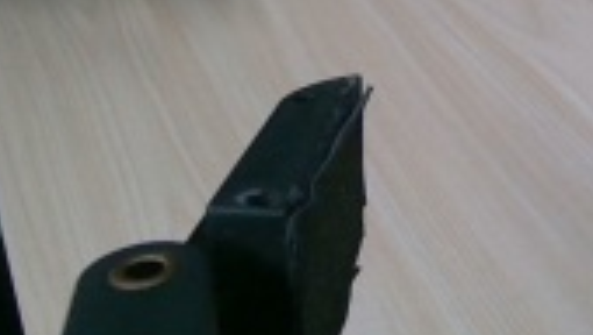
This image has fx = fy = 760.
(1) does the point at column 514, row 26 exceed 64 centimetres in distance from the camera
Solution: no
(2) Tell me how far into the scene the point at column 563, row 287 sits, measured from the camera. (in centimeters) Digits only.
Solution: 25.2
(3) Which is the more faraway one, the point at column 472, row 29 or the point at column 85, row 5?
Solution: point at column 85, row 5
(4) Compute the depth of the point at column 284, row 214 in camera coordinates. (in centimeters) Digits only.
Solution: 7.2
